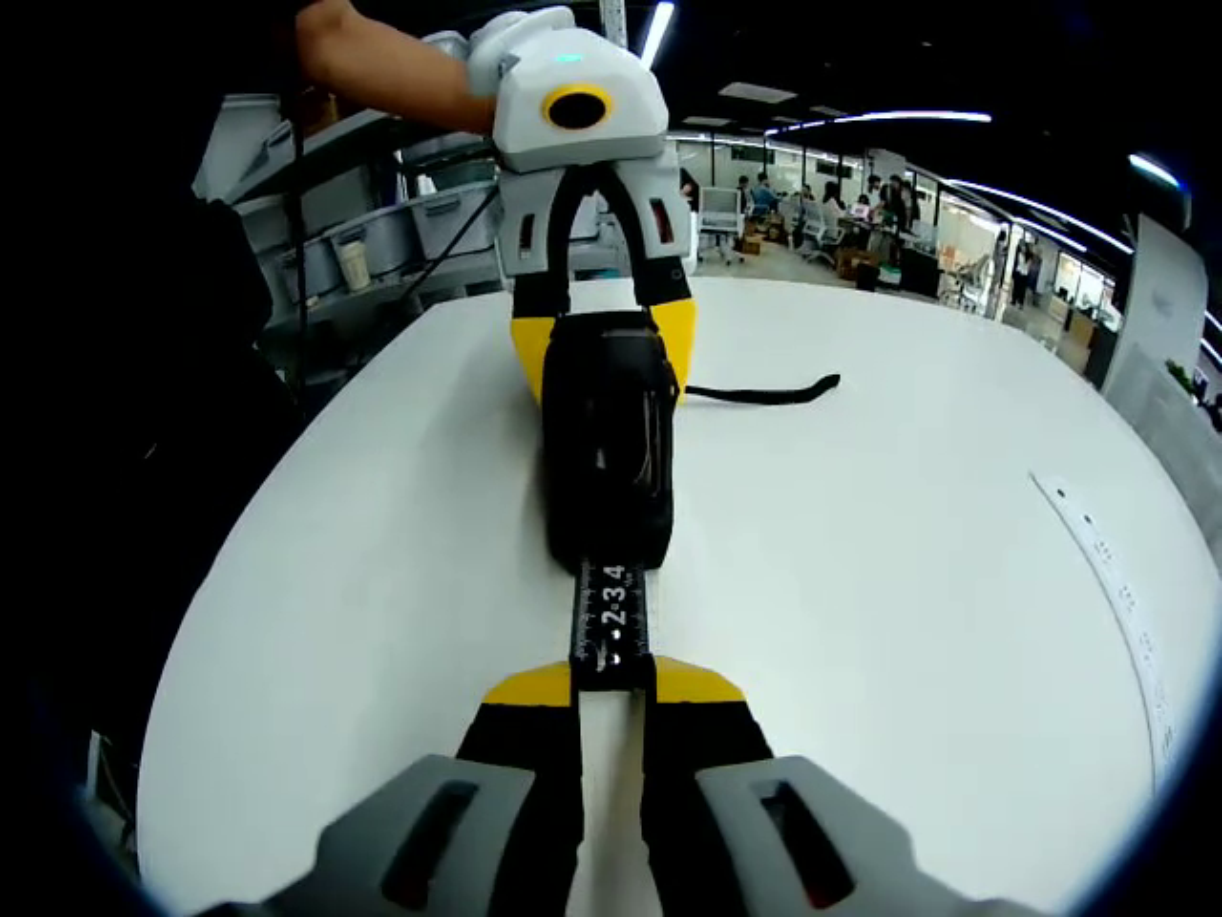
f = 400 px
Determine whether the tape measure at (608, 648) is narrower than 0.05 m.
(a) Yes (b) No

a

